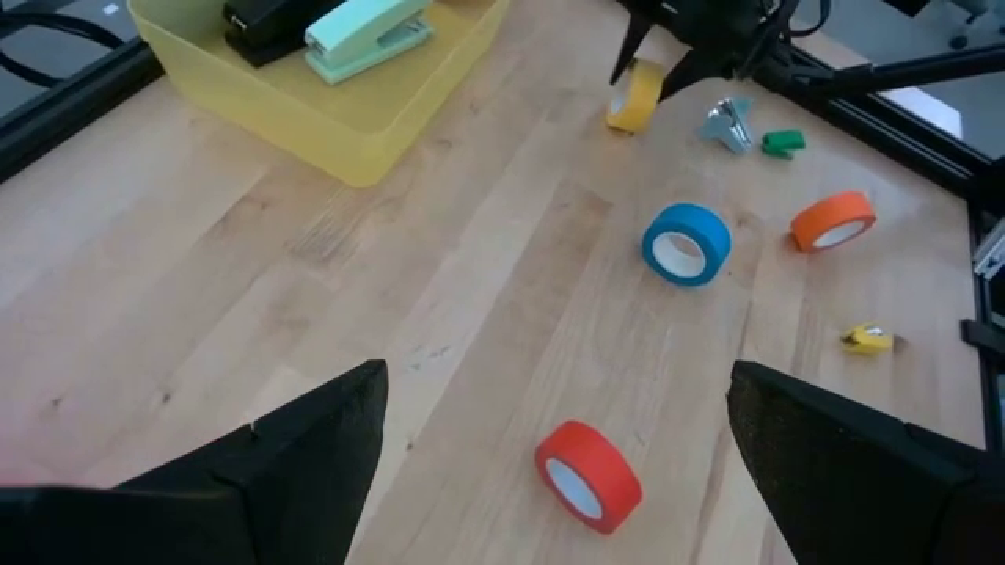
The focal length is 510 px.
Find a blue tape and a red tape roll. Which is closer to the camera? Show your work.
Blue tape: pixel (688, 220), depth ≈ 37.2 cm
Red tape roll: pixel (584, 470), depth ≈ 26.8 cm
Depths: 26.8 < 37.2
Closer to the camera: red tape roll
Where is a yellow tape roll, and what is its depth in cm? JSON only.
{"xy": [633, 104], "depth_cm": 44.9}
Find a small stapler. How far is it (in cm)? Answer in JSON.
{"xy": [368, 30], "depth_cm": 40.5}
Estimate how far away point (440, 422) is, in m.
0.31
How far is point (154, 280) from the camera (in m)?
0.31
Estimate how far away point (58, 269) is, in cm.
29.5
